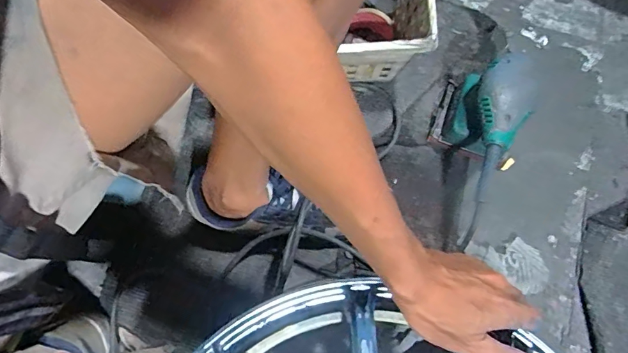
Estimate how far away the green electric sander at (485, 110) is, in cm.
58.5
